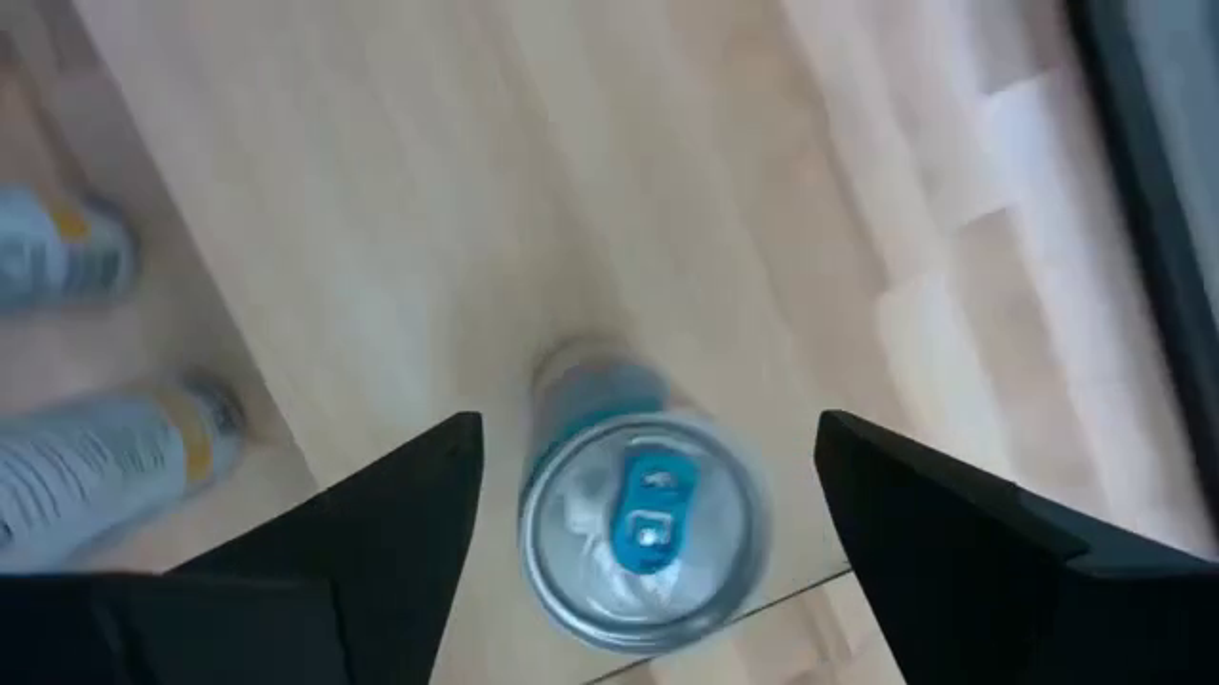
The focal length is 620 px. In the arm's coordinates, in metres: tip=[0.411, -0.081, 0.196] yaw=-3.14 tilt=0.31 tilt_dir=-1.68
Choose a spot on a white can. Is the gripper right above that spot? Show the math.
White can: at (65, 240)
Going straight down, the gripper lands at: (656, 427)
Offset right in the image ~ -0.210 m
Offset up in the image ~ 0.048 m
Image right, in the arm's axes = (cos(yaw), sin(yaw)) = (cos(-3.14), sin(-3.14)) = (-1.000, -0.002)
Image up, in the arm's axes = (-sin(yaw), cos(yaw)) = (0.002, -1.000)
Move = offset right * image right + offset up * image up = -0.210 * (-1.000, -0.002) + 0.048 * (0.002, -1.000) = (0.210, -0.048) m
Target = tip + move = (0.411, -0.081) + (0.210, -0.048) = (0.621, -0.129) m
Distance to move = sqrt(0.210**2 + (-0.048)**2) = 0.215 m
Lined up (within 0.02 m)? 0.215 >= 0.02, so no
